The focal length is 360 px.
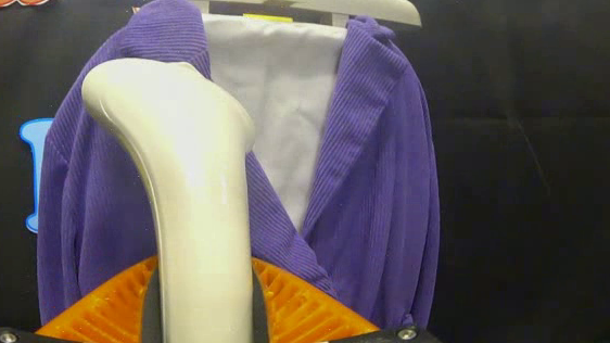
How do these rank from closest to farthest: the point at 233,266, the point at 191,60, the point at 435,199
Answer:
the point at 233,266 → the point at 191,60 → the point at 435,199

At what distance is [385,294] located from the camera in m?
0.340

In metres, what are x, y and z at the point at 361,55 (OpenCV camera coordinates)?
(0.055, -0.113, 0.298)

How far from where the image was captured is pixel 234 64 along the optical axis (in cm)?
26.5

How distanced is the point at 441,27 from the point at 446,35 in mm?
29

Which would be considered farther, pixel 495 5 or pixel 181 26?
pixel 495 5

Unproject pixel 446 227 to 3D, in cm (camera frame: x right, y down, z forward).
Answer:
(33.9, 16.1, 78.9)

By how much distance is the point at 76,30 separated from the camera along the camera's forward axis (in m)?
0.633

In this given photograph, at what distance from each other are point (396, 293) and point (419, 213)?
97 mm

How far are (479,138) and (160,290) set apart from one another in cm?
75.3

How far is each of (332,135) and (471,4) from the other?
0.661 meters

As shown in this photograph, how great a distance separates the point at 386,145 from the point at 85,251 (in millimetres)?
263

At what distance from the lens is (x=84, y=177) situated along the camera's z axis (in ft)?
0.709

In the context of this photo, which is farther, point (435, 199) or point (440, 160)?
point (440, 160)

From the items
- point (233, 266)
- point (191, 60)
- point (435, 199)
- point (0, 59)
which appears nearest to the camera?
point (233, 266)

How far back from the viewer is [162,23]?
222 millimetres

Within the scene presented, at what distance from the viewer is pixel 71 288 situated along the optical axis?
0.214 meters

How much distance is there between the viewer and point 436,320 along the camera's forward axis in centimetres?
76.8

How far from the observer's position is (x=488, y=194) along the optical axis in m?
0.697

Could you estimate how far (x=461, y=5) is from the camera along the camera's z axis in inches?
27.63

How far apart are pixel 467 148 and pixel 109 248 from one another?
73.3cm

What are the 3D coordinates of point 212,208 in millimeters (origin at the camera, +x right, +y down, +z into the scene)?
(-31, 15, 120)
